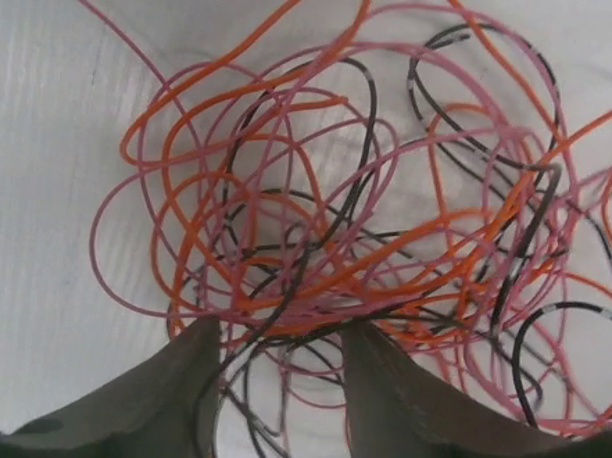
Input: What's the z-distance of pixel (x=292, y=346) from the camera in inches? Number only.
Output: 7.4
Input: distance from camera to pixel (x=63, y=242) in inches? Number only.
Output: 6.6
Input: Could you work out the distance between pixel (x=63, y=242) and pixel (x=532, y=213) in inches? Number only.
Output: 6.1
Input: What depth does the camera see pixel (x=49, y=211) at in inches? Number only.
Output: 6.5
Input: So how far away from us is pixel (x=0, y=203) in this picture in inches? Number only.
Output: 6.3
Input: Say the depth of pixel (x=532, y=213). Measure in inches. Number only.
Output: 7.4
Input: Given 10 in, is pixel (x=68, y=27) nearer the camera than that? Write 1 for yes and 0 for no.
Output: 1
Input: What is the Euclidean distance between pixel (x=138, y=303) and pixel (x=49, y=211) in inches? Number only.
Output: 1.6
